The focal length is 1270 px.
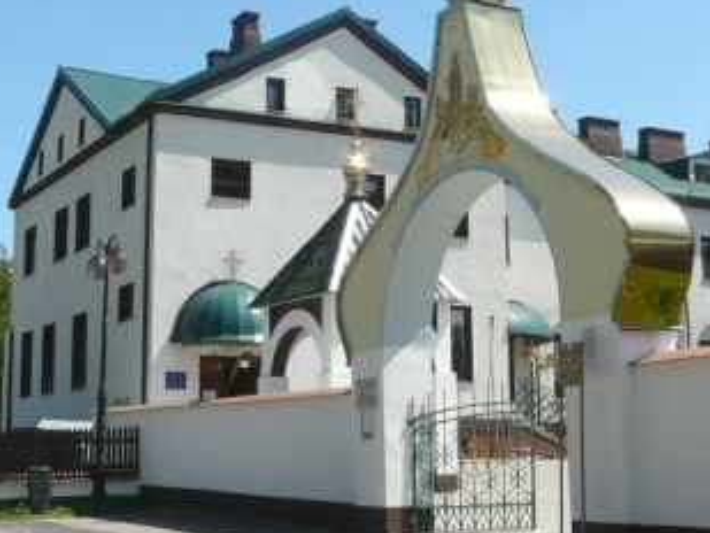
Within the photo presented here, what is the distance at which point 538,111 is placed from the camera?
46.9 feet

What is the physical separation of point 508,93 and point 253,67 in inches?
726

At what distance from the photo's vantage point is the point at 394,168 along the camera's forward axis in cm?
3354

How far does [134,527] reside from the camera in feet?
64.3

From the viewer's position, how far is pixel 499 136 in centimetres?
1392

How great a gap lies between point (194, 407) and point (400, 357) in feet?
23.6

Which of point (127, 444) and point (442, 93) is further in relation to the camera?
point (127, 444)

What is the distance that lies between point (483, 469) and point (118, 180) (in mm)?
15459

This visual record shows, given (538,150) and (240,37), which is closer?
(538,150)

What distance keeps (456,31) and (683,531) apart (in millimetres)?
6490

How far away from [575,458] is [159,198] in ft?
63.9

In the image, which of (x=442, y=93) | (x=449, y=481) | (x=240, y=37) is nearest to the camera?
(x=442, y=93)

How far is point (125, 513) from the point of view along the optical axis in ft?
73.5

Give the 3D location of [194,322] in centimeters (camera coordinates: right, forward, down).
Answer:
(-373, 2983, 130)

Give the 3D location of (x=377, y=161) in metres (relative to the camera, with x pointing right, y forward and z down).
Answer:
(0.60, 33.27, -2.75)

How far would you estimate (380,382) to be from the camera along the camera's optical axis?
16.0 metres

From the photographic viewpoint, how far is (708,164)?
134ft

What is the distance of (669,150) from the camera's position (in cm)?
4316

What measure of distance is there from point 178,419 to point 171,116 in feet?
33.5

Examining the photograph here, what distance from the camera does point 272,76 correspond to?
3232 centimetres

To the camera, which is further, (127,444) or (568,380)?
(127,444)

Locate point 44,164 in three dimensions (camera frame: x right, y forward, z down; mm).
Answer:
(-9808, 40674, -3250)

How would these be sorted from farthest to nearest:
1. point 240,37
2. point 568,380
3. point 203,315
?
point 240,37 → point 203,315 → point 568,380
